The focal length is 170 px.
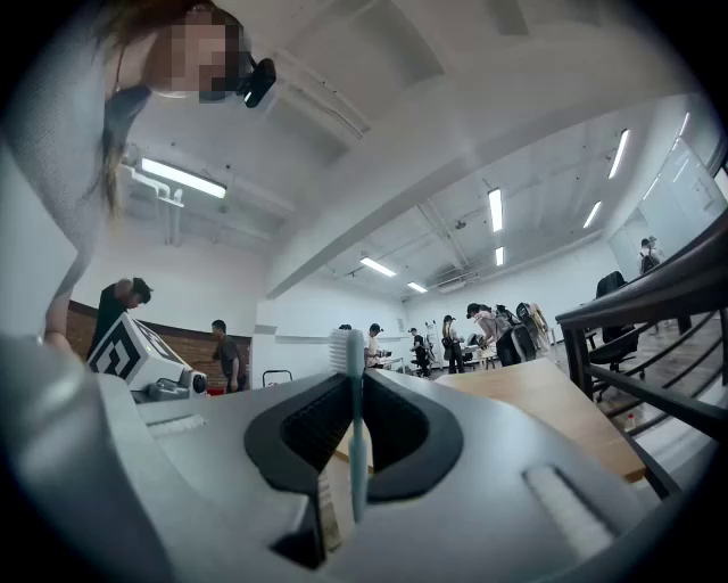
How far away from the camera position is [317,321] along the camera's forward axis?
331.7 cm

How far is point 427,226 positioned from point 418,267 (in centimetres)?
173.2

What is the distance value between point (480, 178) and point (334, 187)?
241.0 cm

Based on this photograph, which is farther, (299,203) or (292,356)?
(292,356)

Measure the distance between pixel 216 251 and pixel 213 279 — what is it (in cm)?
50.3

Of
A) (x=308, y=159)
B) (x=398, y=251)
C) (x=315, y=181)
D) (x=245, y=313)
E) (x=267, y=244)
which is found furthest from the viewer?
(x=398, y=251)

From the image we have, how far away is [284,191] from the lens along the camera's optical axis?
6.919 ft

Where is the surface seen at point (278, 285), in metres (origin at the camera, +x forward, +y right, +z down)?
(2.239, -1.198, -0.025)

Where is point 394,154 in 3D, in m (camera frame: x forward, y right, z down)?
(1.209, 0.248, -1.103)

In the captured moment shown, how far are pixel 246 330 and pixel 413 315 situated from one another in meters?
4.786

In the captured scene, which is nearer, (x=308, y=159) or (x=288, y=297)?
(x=308, y=159)

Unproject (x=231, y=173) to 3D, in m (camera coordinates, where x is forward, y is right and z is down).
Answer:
(1.606, -1.674, -1.430)

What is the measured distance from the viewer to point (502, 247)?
303.4 cm

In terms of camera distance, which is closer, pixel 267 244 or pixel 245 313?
pixel 245 313

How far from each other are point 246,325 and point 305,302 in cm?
116.1

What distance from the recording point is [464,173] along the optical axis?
0.958m

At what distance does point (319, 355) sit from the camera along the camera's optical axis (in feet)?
10.259

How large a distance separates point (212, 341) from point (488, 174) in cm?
503.8

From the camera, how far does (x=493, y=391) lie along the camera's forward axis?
0.583 meters

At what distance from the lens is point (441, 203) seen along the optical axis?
2.756 metres

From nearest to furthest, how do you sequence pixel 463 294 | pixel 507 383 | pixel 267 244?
pixel 507 383, pixel 267 244, pixel 463 294

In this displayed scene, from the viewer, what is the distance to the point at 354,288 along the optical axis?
169.94 inches

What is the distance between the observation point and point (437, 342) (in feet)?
16.156
